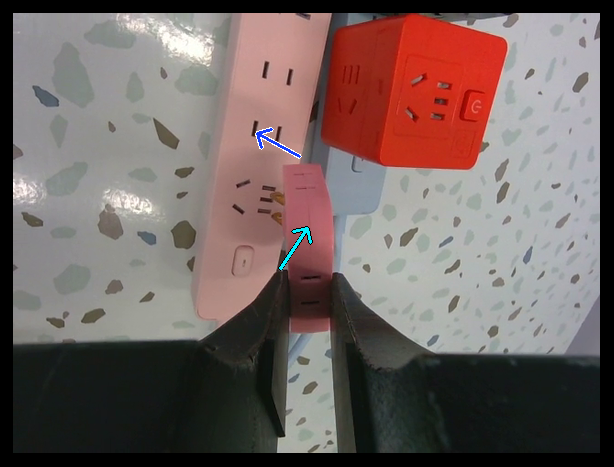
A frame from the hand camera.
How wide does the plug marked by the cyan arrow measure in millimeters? 17 mm
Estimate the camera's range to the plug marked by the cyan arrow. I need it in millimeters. 125 mm
